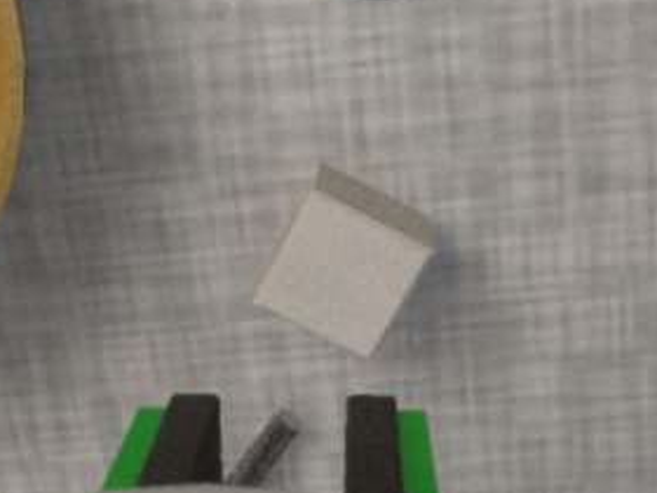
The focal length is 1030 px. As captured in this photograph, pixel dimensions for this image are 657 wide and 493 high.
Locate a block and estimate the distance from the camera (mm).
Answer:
[346, 261], 227 mm

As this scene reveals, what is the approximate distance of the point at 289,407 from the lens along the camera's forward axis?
0.891 ft

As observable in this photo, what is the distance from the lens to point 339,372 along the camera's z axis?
268 mm

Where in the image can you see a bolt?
[266,449]

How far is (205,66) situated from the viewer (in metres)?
0.247

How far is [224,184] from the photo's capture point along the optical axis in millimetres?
255

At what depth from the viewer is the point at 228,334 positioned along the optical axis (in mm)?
266
